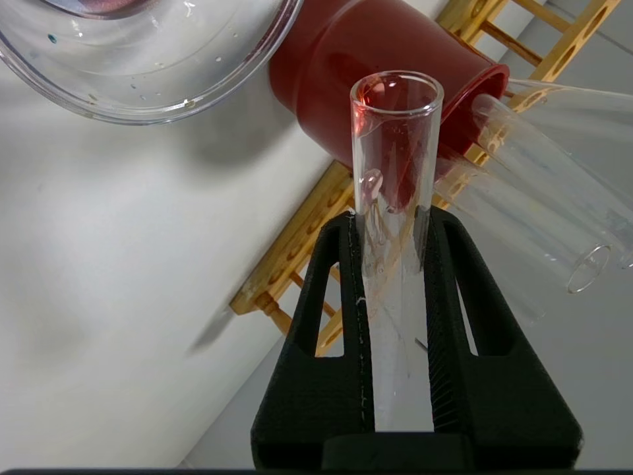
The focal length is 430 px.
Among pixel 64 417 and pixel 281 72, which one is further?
pixel 64 417

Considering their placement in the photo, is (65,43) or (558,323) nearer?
(65,43)

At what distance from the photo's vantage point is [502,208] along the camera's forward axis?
13.9 cm

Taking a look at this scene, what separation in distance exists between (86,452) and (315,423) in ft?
1.182

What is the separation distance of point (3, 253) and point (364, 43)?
0.538 ft

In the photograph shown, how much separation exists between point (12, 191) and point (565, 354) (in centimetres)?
50.4

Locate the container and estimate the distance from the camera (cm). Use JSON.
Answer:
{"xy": [127, 80], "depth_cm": 13.2}

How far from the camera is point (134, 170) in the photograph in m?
0.195

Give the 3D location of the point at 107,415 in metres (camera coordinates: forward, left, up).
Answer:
(0.355, 0.166, -0.143)

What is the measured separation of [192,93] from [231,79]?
0.044 feet

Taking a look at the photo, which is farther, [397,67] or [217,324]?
[217,324]

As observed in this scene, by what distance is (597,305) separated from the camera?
44.0 centimetres

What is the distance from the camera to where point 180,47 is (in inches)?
6.60

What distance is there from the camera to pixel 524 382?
100mm

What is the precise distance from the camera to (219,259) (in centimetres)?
31.2

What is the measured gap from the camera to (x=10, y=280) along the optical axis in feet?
0.612

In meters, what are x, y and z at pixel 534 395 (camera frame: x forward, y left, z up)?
(0.097, -0.052, -0.038)

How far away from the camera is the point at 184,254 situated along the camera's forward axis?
27.3 centimetres
